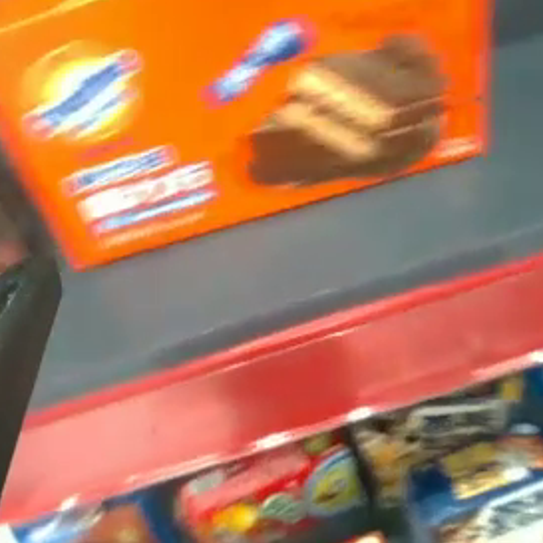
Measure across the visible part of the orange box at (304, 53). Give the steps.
True span: about 17.7 cm
Opposite edges: (5, 141), (488, 0)
Span in the image = sqrt((488 - 5)^2 + (141 - 0)^2) = 503 px
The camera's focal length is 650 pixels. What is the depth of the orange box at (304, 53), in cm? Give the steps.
Depth = focal length * true span / span in the image = 650 * 17.7 / 503 = 22.9 cm
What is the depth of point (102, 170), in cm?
24.7
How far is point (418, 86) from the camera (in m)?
0.24
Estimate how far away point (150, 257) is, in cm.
27.6
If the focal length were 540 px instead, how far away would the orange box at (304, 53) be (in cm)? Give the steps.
Depth = focal length * true span / span in the image = 540 * 17.7 / 503 = 19.0 cm
